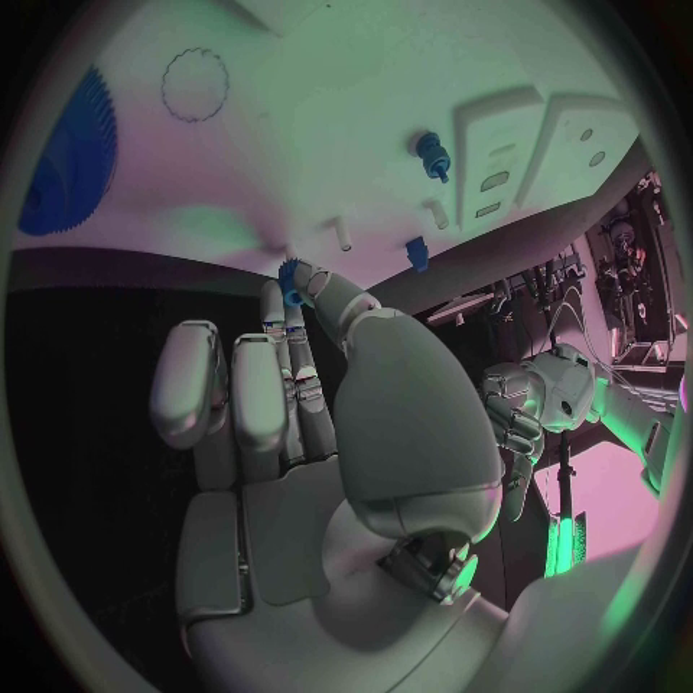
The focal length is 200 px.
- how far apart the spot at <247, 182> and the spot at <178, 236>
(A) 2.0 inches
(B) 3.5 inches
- A
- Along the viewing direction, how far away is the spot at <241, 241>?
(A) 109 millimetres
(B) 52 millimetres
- A
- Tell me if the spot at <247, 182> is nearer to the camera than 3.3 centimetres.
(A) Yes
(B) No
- B
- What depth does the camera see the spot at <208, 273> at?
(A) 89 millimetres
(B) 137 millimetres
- B
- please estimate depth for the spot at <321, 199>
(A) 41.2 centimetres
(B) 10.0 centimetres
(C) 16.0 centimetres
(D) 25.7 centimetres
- B
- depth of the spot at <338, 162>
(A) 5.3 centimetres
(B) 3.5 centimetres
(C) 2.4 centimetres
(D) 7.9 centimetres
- D
